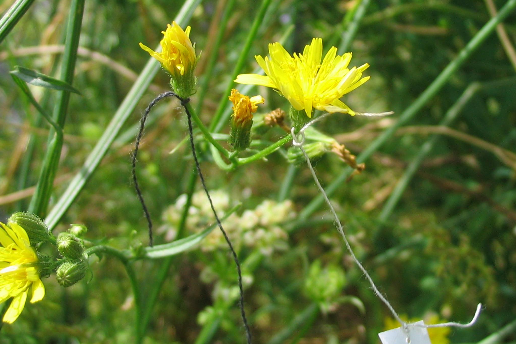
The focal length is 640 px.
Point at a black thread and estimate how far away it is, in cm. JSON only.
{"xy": [135, 157], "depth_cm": 12.5}
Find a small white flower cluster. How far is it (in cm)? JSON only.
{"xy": [234, 225], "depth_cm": 16.8}
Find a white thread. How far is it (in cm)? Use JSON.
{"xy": [340, 227], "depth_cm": 11.6}
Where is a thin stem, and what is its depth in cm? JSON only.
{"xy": [152, 64], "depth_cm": 15.4}
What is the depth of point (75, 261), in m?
0.117
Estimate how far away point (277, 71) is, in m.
0.118
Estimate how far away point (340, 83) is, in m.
0.118
